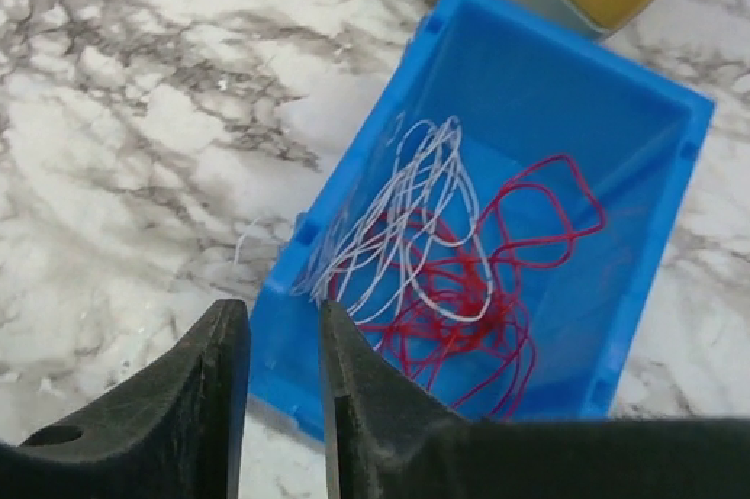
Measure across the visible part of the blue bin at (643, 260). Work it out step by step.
Physical size ≈ 15.0 cm
Opposite edges: (328, 180), (636, 327)
Apparent size = sqrt((636 - 328)^2 + (327 - 180)^2) = 341 px
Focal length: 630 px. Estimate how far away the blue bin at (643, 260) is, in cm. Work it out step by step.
Distance from the camera = focal length * physical size / apparent size = 630 * 15.0 / 341 = 27.7 cm
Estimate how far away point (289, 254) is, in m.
0.28
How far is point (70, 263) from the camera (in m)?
0.38
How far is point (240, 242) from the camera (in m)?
0.39
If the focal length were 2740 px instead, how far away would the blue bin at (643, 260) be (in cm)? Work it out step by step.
Distance from the camera = focal length * physical size / apparent size = 2740 * 15.0 / 341 = 120.5 cm
